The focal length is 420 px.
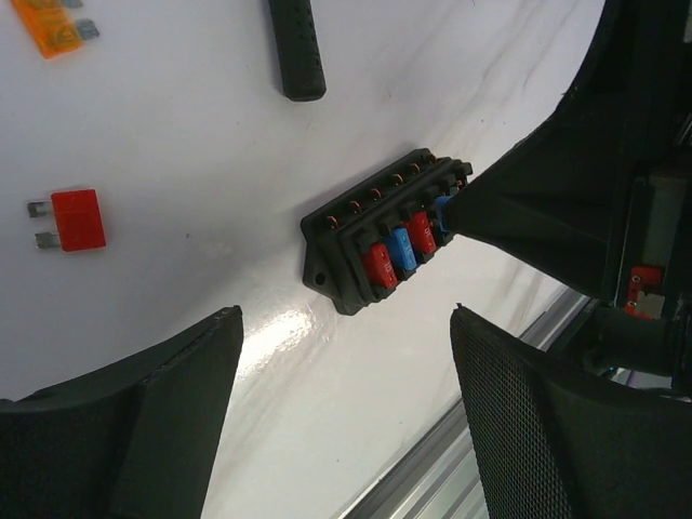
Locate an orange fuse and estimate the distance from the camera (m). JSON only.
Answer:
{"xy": [55, 27], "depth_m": 0.129}

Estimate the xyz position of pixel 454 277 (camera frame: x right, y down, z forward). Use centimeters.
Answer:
(7.0, 1.0, 27.3)

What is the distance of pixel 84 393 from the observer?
0.074 metres

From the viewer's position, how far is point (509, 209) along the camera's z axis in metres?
0.170

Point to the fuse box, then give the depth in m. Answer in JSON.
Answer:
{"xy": [378, 231], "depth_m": 0.186}

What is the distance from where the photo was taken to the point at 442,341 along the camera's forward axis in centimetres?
26.8

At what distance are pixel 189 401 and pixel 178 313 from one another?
6.3 cm

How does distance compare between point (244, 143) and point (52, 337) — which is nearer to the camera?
point (52, 337)

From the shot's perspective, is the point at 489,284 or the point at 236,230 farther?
the point at 489,284

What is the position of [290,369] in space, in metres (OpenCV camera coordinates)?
(-0.025, 0.049, 0.193)

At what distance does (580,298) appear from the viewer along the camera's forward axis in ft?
1.305

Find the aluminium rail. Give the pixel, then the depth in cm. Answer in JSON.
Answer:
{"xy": [454, 465], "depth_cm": 28.3}

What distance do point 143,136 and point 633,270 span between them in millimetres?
166

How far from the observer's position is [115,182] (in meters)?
0.143

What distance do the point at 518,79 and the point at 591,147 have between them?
21.1 centimetres

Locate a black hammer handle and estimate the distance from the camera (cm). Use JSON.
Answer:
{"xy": [297, 48], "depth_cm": 17.2}

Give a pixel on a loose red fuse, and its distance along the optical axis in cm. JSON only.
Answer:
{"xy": [76, 218], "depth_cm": 13.3}

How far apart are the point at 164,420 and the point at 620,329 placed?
1.418 ft

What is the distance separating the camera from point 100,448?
0.219 feet

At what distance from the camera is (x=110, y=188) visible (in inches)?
5.59

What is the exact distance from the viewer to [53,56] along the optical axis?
13.0 centimetres

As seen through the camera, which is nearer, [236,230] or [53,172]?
[53,172]
